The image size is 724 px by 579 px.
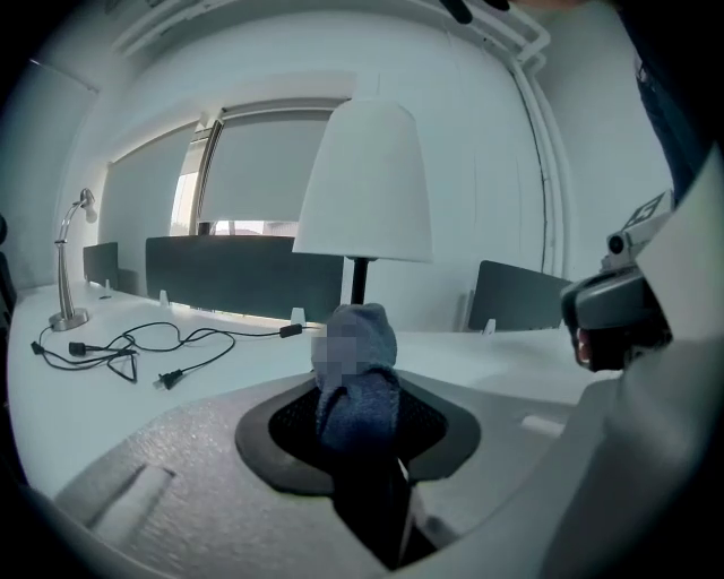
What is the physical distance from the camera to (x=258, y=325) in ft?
1.481

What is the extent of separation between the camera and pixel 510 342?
0.462 metres

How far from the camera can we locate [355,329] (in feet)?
0.328

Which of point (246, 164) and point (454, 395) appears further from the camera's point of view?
point (246, 164)

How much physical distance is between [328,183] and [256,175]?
79.9 cm

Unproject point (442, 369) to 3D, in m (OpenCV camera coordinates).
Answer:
(0.178, 0.177, 0.331)

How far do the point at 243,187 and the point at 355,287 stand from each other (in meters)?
0.834

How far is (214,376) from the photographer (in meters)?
0.218

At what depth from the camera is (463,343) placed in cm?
46.4

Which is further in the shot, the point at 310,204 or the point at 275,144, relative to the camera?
the point at 275,144

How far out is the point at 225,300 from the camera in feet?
1.457

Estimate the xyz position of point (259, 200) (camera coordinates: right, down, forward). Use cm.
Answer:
(-45.4, -39.2, 64.9)

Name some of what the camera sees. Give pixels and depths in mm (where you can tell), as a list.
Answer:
- cloth (356,379)
- lamp (364,186): 128 mm

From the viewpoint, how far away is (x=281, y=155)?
627 mm

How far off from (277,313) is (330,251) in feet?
1.350

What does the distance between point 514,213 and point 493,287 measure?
1.518 feet

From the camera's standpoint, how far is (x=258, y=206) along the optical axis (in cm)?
65.3

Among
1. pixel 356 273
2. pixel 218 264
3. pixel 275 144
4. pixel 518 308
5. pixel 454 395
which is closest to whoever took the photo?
pixel 454 395
